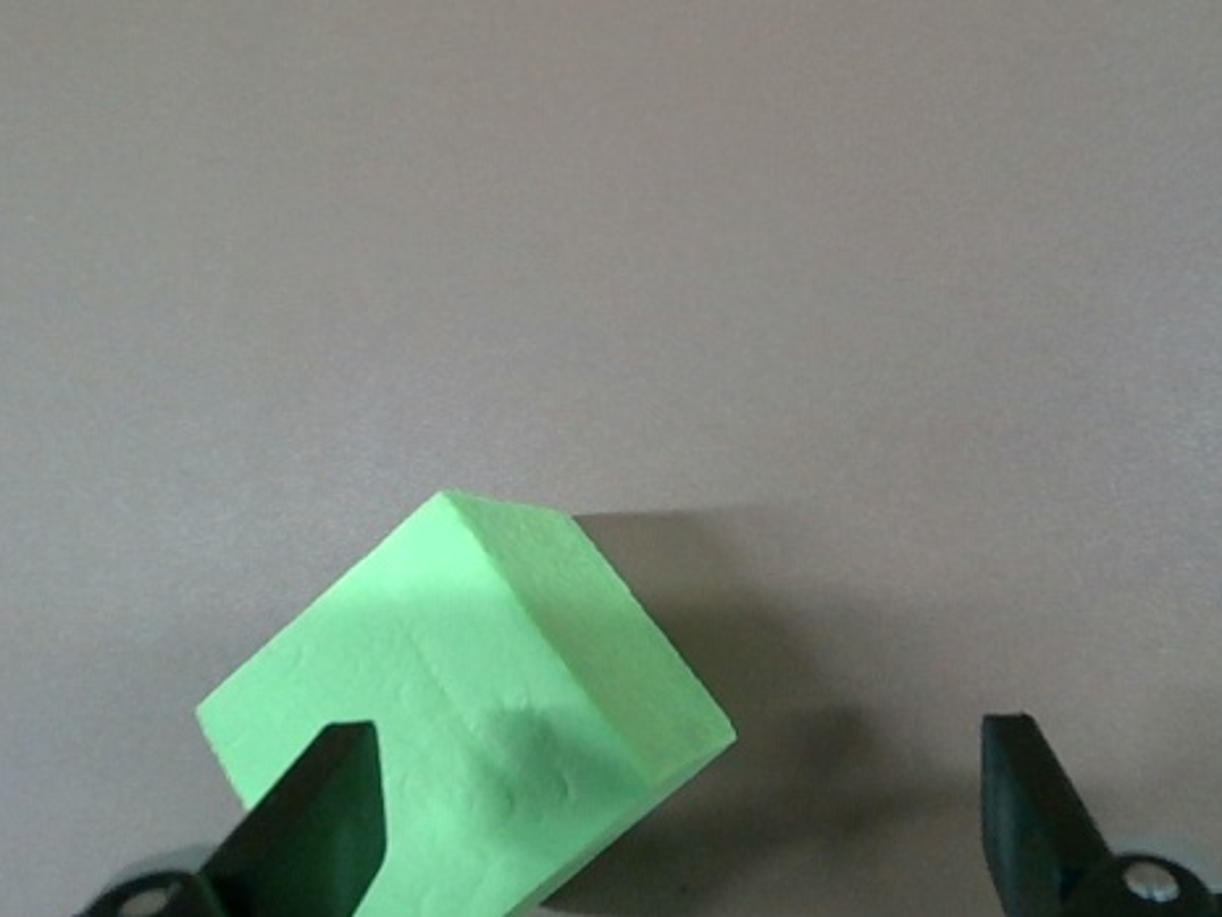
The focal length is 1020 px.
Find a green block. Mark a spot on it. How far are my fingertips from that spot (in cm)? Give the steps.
Where the fingertips would meet: at (685, 731), depth ≈ 16.4 cm
Green block: at (540, 713), depth ≈ 16.0 cm
Ahead = object depth - fingertip depth = 16.0 - 16.4 = -0.4 cm
Right of the fingertips ≈ -2.3 cm
Down from the fingertips ≈ -0.4 cm
Distance = sqrt(ahead^2 + right^2 + down^2) = sqrt((-0.4)^2 + (-2.3)^2 + (-0.4)^2) = 2.4 cm
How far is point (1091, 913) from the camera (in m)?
0.099
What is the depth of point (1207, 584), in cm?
19.3
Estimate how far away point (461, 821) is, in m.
0.159
